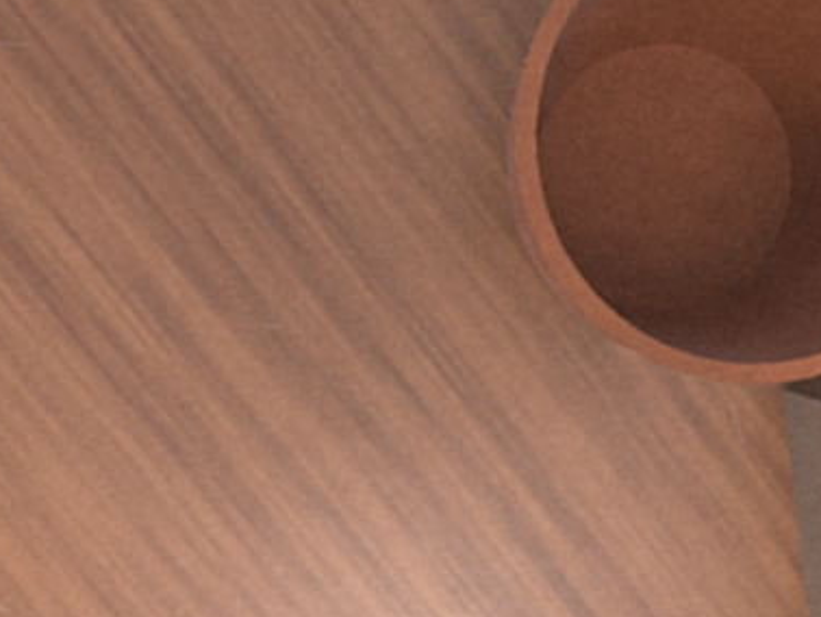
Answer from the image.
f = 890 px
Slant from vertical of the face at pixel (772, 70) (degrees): 13
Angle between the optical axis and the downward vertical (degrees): 2
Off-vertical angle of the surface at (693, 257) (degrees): 90
